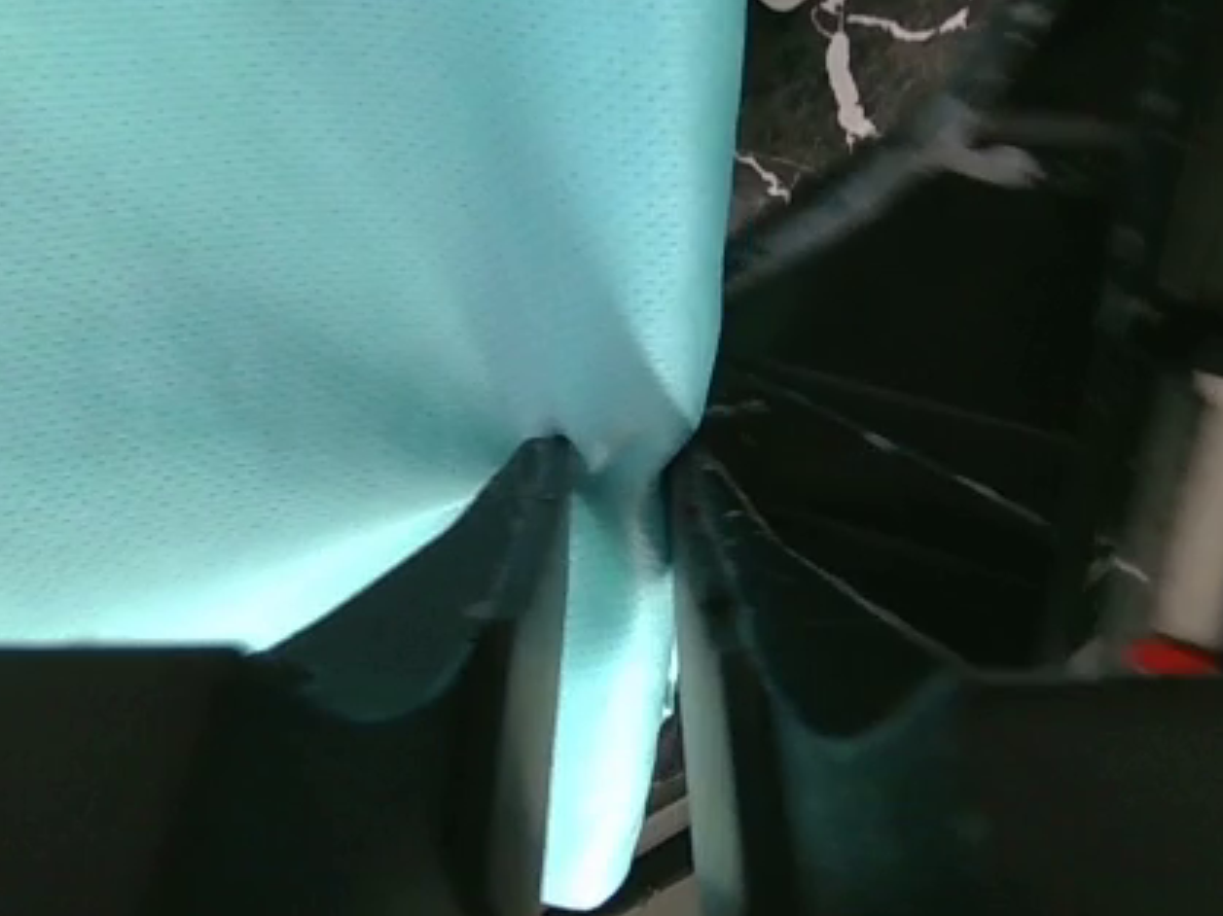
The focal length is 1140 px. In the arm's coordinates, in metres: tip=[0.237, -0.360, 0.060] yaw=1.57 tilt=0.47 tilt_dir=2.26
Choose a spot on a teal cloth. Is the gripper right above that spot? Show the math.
Teal cloth: pixel (217, 7)
Where the gripper would land: (620, 470)
Gap right in the image ~ -0.038 m
Gap up in the image ~ 0.058 m
Image right, in the arm's axes = (cos(yaw), sin(yaw)) = (cos(1.57), sin(1.57)) = (0.001, 1.000)
Image up, in the arm's axes = (-sin(yaw), cos(yaw)) = (-1.000, 0.001)
Move = gap right * image right + gap up * image up = -0.038 * (0.001, 1.000) + 0.058 * (-1.000, 0.001) = (-0.058, -0.038) m
New position = tip + move = (0.237, -0.360) + (-0.058, -0.038) = (0.179, -0.398) m
Length of the move = sqrt((-0.058)**2 + (-0.038)**2) = 0.069 m
Lined up (within 0.02 m)? 0.069 >= 0.02, so no
